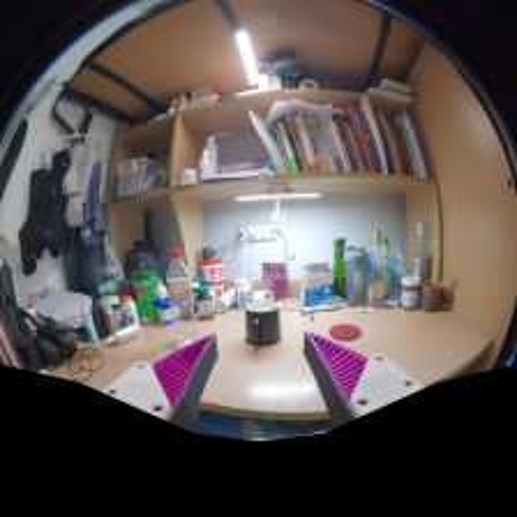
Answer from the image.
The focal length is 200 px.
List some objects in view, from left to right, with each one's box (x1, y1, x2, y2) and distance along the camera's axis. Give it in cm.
- clear plastic bottle: [166, 249, 194, 321]; 44.8 cm
- black mug: [245, 302, 282, 346]; 48.4 cm
- book: [275, 120, 298, 173]; 64.9 cm
- book: [286, 113, 309, 171]; 60.7 cm
- book: [293, 113, 319, 171]; 59.3 cm
- book: [309, 113, 337, 173]; 60.7 cm
- book: [319, 111, 351, 171]; 60.1 cm
- red round coaster: [330, 323, 362, 342]; 50.0 cm
- green glass bottle: [332, 238, 346, 298]; 78.2 cm
- book: [342, 113, 369, 171]; 58.6 cm
- gray shaker bottle: [344, 247, 367, 307]; 67.4 cm
- book: [360, 95, 388, 173]; 50.4 cm
- book: [376, 111, 402, 175]; 51.5 cm
- clear plastic bottle: [413, 222, 429, 282]; 62.7 cm

